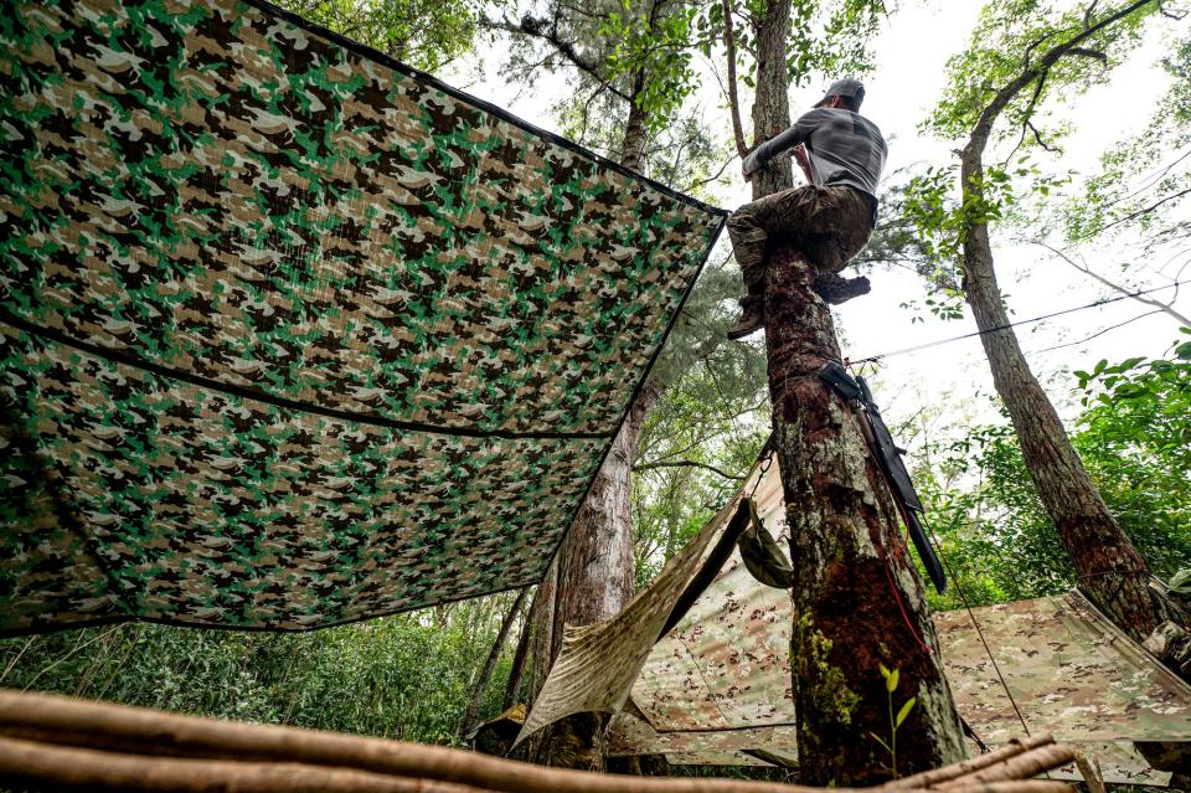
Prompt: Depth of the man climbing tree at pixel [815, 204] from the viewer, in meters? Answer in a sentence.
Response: The camera sees the man climbing tree at pixel [815, 204] at a depth of 2.67 m.

